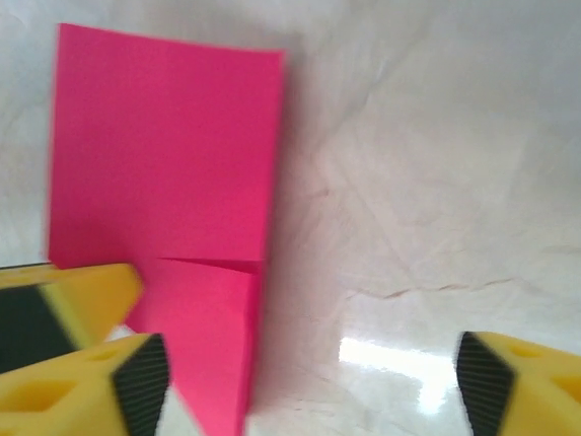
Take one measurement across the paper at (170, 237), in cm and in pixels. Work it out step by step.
Real size ≈ 10.0 cm
Edge pixels: (50, 225), (266, 247)
Size in pixels = √((266 - 50)² + (247 - 225)²) = 217 px
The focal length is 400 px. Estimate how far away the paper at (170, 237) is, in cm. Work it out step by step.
Depth = focal length · real size / size in pixels = 400 · 10.0 / 217 = 18.4 cm
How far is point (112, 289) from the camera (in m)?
0.162
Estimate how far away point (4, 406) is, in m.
0.065
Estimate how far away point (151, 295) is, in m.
0.189
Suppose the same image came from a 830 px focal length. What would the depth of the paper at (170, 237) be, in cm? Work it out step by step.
Depth = focal length · real size / size in pixels = 830 · 10.0 / 217 = 38.2 cm
